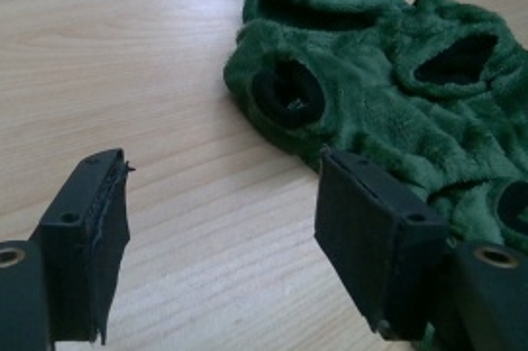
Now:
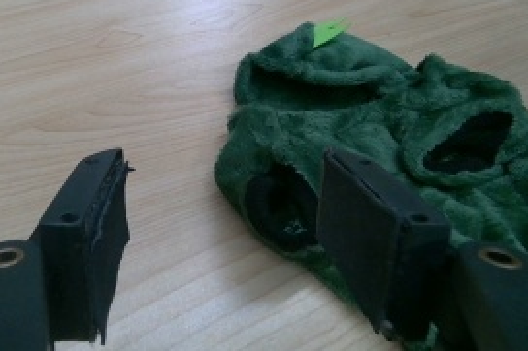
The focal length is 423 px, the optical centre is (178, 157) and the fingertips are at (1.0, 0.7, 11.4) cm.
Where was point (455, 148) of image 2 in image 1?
[444, 64]
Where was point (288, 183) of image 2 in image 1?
[291, 73]
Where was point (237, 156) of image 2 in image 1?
[245, 60]
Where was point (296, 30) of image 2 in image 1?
out of view
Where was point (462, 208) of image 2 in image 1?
[448, 113]
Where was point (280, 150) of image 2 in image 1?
[285, 49]
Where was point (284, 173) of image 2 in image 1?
[288, 67]
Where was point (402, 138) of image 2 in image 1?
[396, 59]
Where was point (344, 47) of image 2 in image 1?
out of view
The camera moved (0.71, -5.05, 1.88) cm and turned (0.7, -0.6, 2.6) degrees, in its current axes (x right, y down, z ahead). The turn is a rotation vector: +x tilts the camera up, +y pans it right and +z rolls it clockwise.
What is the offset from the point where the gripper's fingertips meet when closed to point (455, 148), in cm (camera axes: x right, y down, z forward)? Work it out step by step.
In image 1: (444, 64)
Lens distortion: small
With the camera's turn undone = (444, 64) rotated by (-0.7, 0.6, -2.6) degrees = (445, 57)
Disparity in y = 57 − 148 = -91 px
Pixels from centre = 57 − 157 = -100 px
Depth = (focal length × move down − pixels from centre × move ahead) / disparity = (423 × (-5.05) − (-100) × 1.88) / (-91) = (-2136.15 − (-188)) / (-91) = -1948.15 / (-91) = 21.4 cm
Right of the camera = (x − centre x) × depth / focal length = (455 − 178) × 21.4 / 423 = 14.0 cm
Down from the camera = (y − centre y) × depth / focal length = (148 − 157) × 21.4 / 423 = -0.5 cm
From the fingertips = (right, down, depth) − fingertips = (14.0, -0.5, 21.4) − (1.0, 0.7, 11.4) = (13.0, -1.2, 10.0) cm
If I closed now, would that point be between the fingertips? no
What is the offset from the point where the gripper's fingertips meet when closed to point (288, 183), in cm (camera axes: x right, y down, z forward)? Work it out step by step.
In image 1: (291, 73)
Lens distortion: small
With the camera's turn undone = (291, 73) rotated by (-0.7, 0.6, -2.6) degrees = (292, 73)
Disparity in y = 73 − 183 = -110 px
Pixels from centre = 73 − 157 = -84 px
Depth = (focal length × move down − pixels from centre × move ahead) / disparity = (423 × (-5.05) − (-84) × 1.88) / (-110) = (-2136.15 − (-157.92)) / (-110) = -1978.23 / (-110) = 18.0 cm
Right of the camera = (x − centre x) × depth / focal length = (288 − 178) × 18.0 / 423 = 4.7 cm
Down from the camera = (y − centre y) × depth / focal length = (183 − 157) × 18.0 / 423 = 1.1 cm
From the fingertips = (right, down, depth) − fingertips = (4.7, 1.1, 18.0) − (1.0, 0.7, 11.4) = (3.7, 0.4, 6.6) cm
If I closed now, would that point be between the fingertips? no
